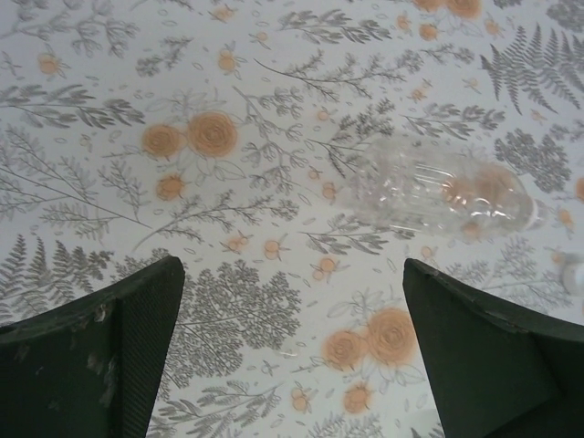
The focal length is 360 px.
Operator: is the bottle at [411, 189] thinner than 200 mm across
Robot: Yep
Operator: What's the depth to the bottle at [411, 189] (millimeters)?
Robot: Around 317 mm
